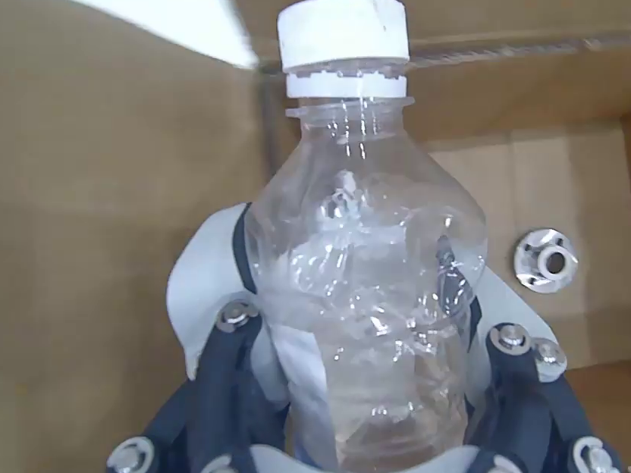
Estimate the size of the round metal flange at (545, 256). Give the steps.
Physical size: about 5.6 cm
Edges: (545, 228), (545, 292)
Apparent size = 292 - 228 = 64 px
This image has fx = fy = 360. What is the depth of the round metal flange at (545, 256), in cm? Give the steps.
Depth = focal length * physical size / apparent size = 360 * 5.6 / 64 = 31.5 cm
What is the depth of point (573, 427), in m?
0.074
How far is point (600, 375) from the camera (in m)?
0.304
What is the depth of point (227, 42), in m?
0.305
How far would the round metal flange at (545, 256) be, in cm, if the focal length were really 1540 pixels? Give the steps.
Depth = focal length * physical size / apparent size = 1540 * 5.6 / 64 = 134.8 cm
